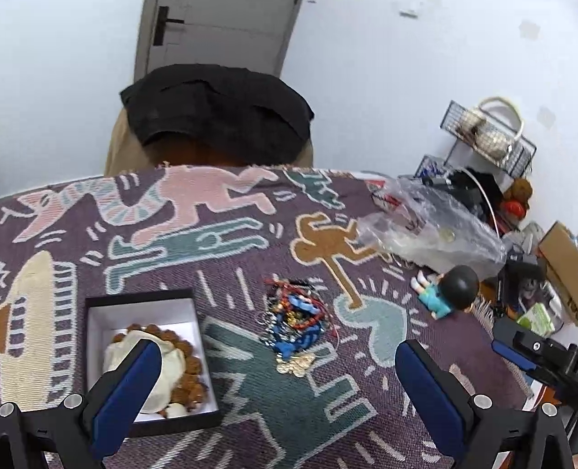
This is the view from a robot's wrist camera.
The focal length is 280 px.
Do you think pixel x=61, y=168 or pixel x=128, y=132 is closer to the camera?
Pixel x=128, y=132, by the look of it.
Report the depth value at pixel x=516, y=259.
Roughly 38.7 cm from the viewpoint.
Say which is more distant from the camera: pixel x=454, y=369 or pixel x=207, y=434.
Pixel x=454, y=369 is further.
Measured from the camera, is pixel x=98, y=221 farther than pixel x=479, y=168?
no
